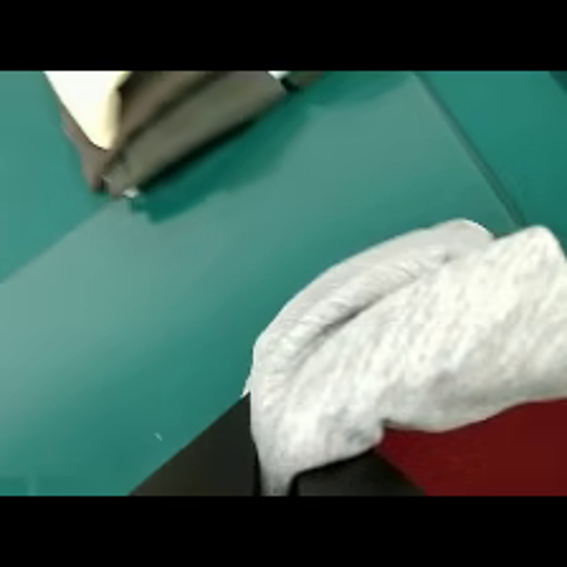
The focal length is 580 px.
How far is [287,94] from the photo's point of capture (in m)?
0.56

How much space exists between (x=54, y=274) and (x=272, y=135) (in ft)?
0.83

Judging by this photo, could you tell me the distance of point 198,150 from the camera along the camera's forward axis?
568 mm

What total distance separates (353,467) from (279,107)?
50.0 cm

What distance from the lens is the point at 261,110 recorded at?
21.78 inches

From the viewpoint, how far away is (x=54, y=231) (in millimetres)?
577

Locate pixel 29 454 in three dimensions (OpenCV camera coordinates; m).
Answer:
(-0.198, 0.127, 0.530)

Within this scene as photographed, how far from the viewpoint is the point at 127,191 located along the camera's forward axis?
0.57 meters

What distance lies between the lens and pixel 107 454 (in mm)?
507

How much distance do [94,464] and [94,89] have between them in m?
0.32

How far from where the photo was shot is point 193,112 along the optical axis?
20.78 inches

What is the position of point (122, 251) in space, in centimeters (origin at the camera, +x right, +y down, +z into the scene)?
(-12.0, -6.1, 56.2)

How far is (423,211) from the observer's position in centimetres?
48.2

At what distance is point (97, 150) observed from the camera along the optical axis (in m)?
0.53

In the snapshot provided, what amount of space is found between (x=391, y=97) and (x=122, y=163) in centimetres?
25.1

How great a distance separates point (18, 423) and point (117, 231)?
205mm

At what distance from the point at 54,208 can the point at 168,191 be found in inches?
4.63

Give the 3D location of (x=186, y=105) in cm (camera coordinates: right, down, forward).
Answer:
(-5.4, -19.0, 52.4)
